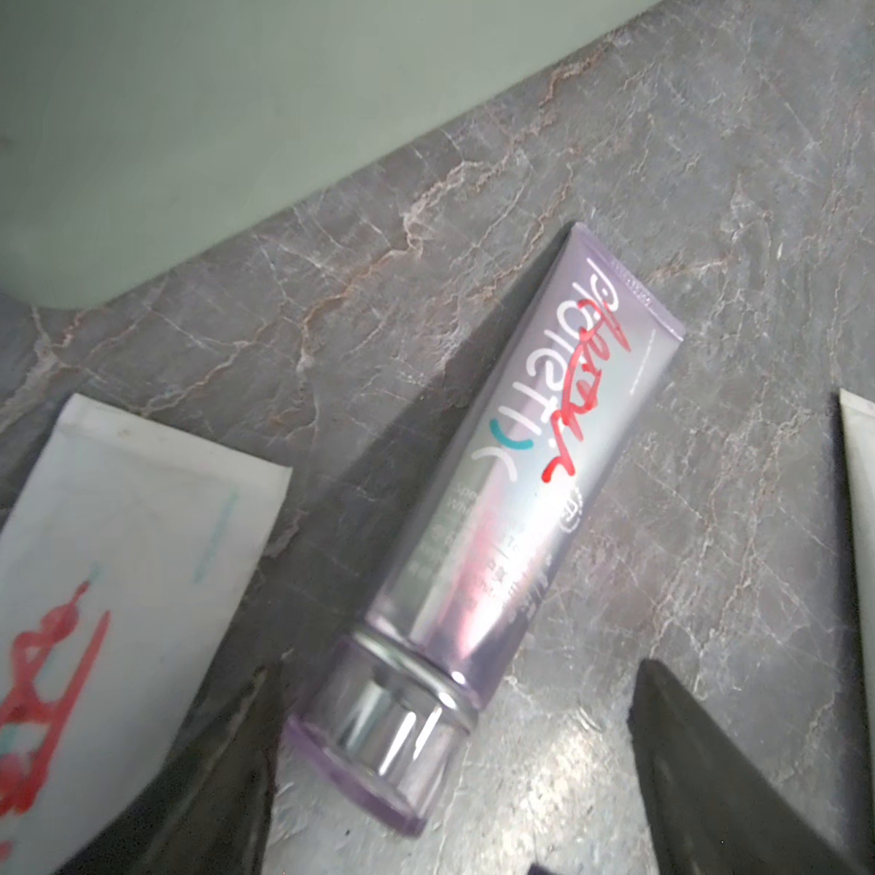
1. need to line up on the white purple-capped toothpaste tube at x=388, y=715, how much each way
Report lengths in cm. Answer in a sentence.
Adjust 1.2 cm left and 0.0 cm down.
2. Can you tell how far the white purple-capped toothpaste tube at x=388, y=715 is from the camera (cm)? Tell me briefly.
Looks like 9.3 cm.
